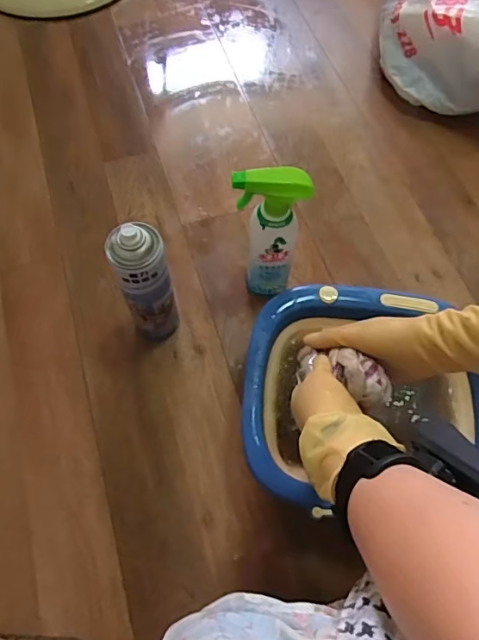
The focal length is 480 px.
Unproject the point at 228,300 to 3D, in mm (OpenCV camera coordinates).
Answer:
(-16, -29, 728)

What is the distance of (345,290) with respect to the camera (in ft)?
2.041

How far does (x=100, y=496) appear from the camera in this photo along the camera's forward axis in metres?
0.589

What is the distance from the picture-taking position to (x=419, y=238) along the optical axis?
0.783 meters

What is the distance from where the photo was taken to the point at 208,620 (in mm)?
272

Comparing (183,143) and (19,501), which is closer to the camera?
(19,501)

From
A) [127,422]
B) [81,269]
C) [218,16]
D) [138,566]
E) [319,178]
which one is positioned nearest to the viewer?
[138,566]

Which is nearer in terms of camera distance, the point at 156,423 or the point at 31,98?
the point at 156,423

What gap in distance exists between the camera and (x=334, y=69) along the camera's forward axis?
38.04 inches

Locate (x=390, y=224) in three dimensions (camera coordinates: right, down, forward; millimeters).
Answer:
(251, -158, 796)

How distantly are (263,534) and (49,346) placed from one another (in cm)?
38.3

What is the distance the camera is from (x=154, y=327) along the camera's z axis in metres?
0.651

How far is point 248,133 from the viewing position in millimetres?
881

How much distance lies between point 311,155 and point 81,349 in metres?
0.523

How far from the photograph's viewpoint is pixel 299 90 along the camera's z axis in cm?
93.3

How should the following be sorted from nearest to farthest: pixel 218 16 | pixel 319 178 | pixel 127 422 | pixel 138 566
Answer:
pixel 138 566, pixel 127 422, pixel 319 178, pixel 218 16

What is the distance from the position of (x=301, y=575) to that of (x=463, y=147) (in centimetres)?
77.6

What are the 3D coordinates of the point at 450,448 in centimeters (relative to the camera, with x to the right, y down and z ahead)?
(13.5, 8.3, 30.8)

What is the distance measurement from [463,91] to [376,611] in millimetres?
886

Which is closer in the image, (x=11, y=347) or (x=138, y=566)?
(x=138, y=566)

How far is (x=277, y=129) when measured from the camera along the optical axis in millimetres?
883

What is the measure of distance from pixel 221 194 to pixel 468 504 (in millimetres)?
684

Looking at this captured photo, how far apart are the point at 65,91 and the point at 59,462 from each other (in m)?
0.677
